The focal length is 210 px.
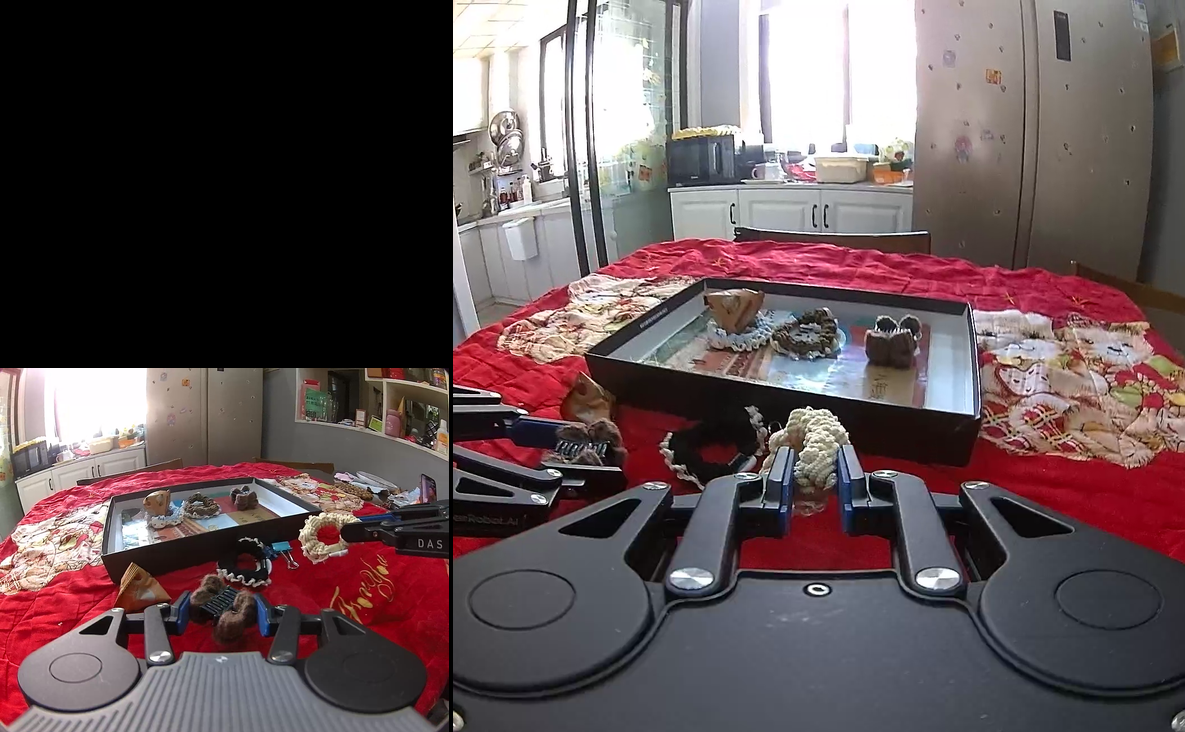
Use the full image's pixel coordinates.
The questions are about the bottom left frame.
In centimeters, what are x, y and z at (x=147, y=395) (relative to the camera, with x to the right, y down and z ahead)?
(-50.4, -102.3, 108.3)

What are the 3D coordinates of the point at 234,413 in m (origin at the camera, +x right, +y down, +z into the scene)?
(0.087, -1.015, 1.369)

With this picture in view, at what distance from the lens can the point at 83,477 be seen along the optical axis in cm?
147.1

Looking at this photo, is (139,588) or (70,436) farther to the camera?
(70,436)

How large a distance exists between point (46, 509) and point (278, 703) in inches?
26.31

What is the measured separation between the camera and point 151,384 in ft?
3.431

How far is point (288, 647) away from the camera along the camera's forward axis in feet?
0.216

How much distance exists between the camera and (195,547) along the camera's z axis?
238mm

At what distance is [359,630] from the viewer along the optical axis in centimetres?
6.9

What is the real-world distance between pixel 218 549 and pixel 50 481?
1.972 metres

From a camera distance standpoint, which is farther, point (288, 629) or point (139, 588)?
point (139, 588)

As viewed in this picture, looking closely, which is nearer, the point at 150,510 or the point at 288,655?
the point at 288,655

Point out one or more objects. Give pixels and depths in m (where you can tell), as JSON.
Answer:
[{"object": "black scrunchie", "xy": [244, 567]}, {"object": "box", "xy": [197, 550], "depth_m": 0.241}, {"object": "red cloth", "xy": [365, 592], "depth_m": 0.202}, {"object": "brown fuzzy clip", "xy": [222, 612], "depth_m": 0.132}, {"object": "blue binder clip", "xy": [282, 547], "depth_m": 0.275}]

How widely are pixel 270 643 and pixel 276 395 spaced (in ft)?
5.785

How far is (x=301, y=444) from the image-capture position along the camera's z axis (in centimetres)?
125.6

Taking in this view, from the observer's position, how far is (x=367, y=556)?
266 mm

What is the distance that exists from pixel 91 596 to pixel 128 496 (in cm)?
23.5

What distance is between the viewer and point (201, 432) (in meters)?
1.372
